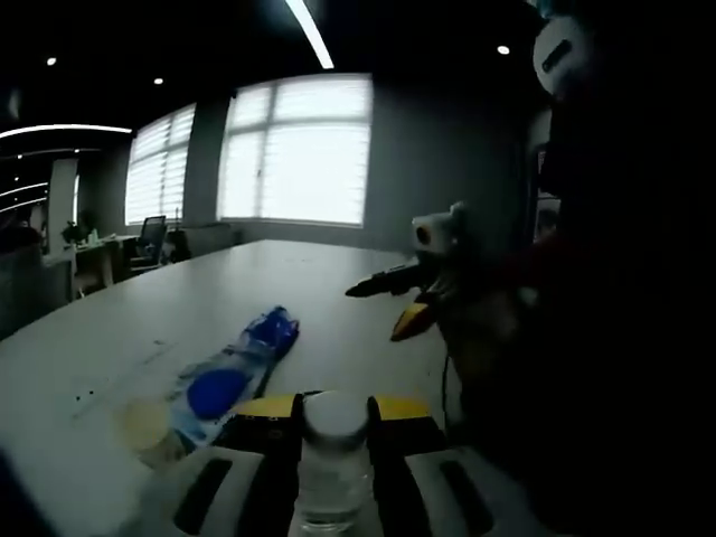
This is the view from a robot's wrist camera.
Check whether the blue disc seen at (x=213, y=386) lies at a greater depth than pixel (x=254, y=223).
Answer: nope
how far away is pixel (x=232, y=147) from the camera in this shot
Answer: ~2.212 m
Estimate how far from the lens the white cap seen at (x=333, y=414) is.
Answer: ~0.092 m
Can you tell how far the blue packet seen at (x=269, y=330) is from the camera?
Answer: ~0.438 m
Where along the depth axis is pixel (x=275, y=113), counting from the camera?
Answer: ~2.025 m
Along the viewing direction, how far away is pixel (x=298, y=316)?
Answer: ~0.548 m
